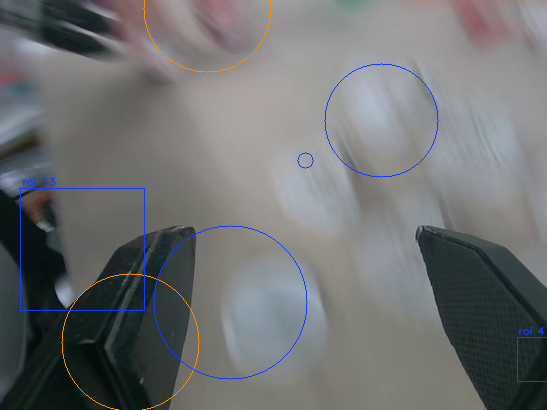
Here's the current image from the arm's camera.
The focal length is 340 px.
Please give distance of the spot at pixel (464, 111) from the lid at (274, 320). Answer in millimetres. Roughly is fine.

242 mm

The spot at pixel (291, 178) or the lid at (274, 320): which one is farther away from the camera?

The spot at pixel (291, 178)

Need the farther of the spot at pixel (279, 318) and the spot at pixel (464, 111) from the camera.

The spot at pixel (464, 111)

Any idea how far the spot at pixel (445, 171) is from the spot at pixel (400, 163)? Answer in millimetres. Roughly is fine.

35 mm

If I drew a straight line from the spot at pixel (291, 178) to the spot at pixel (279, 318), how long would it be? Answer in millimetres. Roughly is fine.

124 mm

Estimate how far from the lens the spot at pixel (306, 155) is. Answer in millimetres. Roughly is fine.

310 mm

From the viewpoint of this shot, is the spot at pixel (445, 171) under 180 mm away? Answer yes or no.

No

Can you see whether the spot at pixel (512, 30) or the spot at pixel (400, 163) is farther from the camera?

The spot at pixel (512, 30)

